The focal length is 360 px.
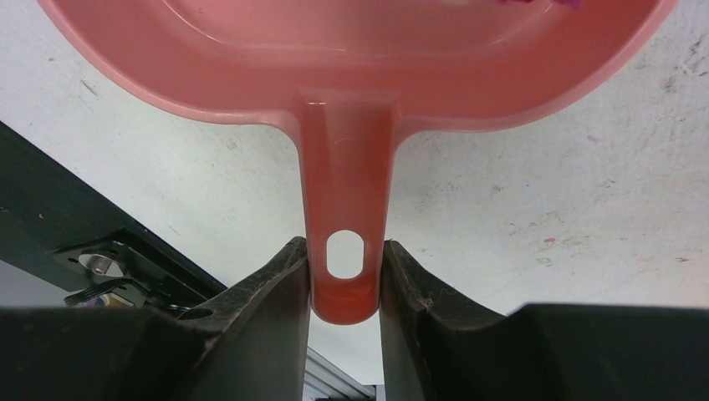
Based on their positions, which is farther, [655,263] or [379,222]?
[655,263]

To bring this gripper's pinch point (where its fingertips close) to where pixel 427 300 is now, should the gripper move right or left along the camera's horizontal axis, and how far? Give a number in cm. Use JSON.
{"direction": "right", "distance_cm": 2.0}

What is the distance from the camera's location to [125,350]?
34 millimetres

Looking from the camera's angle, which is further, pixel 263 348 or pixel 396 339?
pixel 396 339

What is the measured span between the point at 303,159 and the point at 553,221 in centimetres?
13.9

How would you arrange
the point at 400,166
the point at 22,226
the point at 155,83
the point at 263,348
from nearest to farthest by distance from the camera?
the point at 263,348
the point at 155,83
the point at 400,166
the point at 22,226

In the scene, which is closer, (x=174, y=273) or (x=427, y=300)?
(x=427, y=300)

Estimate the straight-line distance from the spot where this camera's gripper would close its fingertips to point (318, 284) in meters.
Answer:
0.03

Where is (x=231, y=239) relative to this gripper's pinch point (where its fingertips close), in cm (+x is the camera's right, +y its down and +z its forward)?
(-7.0, 0.5, 6.9)

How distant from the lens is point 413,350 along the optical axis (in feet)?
0.25

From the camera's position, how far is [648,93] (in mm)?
124

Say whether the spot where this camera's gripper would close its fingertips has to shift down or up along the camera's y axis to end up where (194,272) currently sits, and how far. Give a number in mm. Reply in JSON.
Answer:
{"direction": "down", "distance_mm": 34}

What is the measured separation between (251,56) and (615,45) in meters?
0.10

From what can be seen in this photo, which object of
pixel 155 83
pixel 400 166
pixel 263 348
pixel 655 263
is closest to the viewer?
pixel 263 348

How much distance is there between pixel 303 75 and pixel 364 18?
0.03m

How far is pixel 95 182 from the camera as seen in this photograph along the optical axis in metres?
0.19

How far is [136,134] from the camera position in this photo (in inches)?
6.28

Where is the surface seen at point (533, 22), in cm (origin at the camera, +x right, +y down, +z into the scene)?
(5.3, -5.2, 10.5)

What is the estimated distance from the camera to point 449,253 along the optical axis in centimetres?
20.9

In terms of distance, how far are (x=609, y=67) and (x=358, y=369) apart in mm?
389

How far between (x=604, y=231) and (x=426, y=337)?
0.17 meters

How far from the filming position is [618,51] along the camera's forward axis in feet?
0.26

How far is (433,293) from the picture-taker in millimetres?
85

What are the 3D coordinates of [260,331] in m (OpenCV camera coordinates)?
(-0.018, 0.025, 0.070)

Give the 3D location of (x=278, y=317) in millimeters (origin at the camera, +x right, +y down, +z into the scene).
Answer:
(-17, 28, 87)

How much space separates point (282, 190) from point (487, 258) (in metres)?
0.12

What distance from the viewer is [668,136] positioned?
0.448 feet
